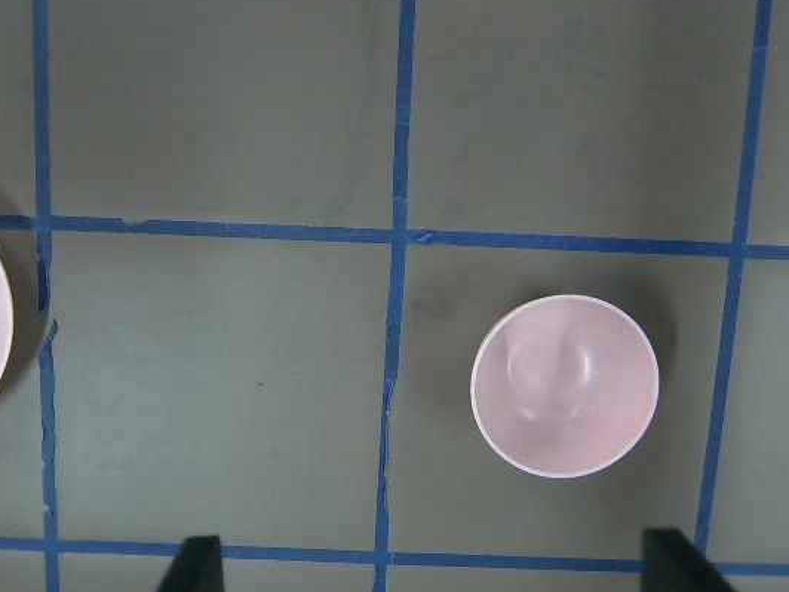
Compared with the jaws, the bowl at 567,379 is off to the right.
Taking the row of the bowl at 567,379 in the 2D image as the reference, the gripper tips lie below it.
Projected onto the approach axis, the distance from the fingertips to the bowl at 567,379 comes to 34 centimeters.
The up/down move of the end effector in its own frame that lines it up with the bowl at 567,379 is 3 centimeters down.
